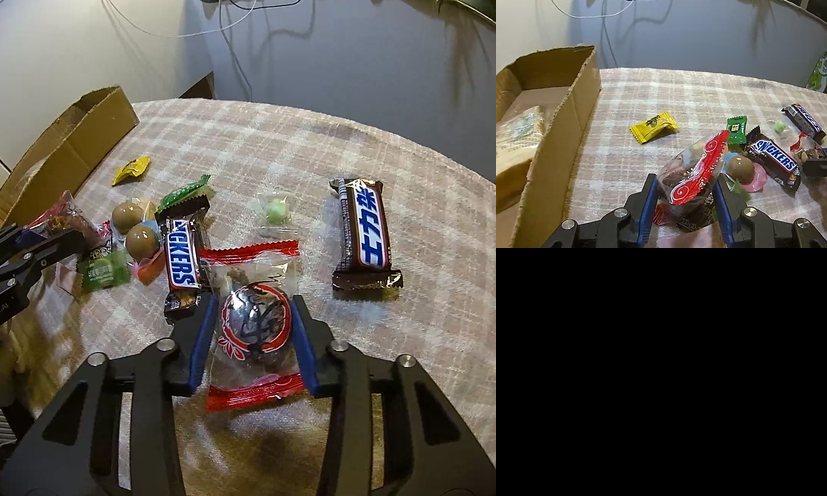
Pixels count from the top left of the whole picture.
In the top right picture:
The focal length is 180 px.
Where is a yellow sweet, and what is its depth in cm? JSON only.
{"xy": [655, 126], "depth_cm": 18.3}
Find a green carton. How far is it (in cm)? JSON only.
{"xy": [825, 69], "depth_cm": 68.0}
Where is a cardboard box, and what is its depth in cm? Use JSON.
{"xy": [551, 136], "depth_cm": 9.8}
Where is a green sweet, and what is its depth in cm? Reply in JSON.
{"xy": [736, 128], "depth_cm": 19.4}
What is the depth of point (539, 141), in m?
0.114
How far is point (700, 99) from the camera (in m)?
0.240
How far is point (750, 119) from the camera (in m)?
0.228
